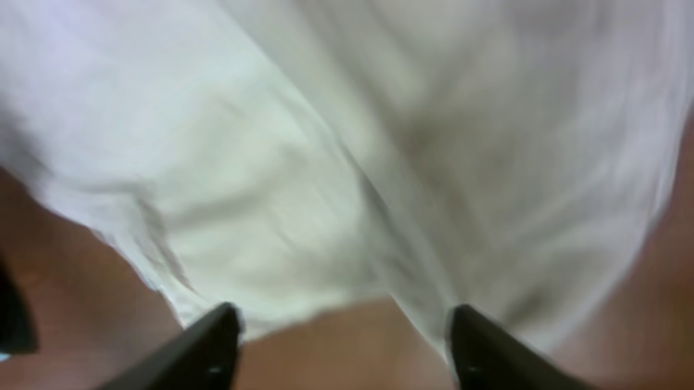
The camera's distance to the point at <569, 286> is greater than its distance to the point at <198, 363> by 14.5 cm.
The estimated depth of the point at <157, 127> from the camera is 28.6 cm.
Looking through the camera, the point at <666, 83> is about 17.5 cm away.
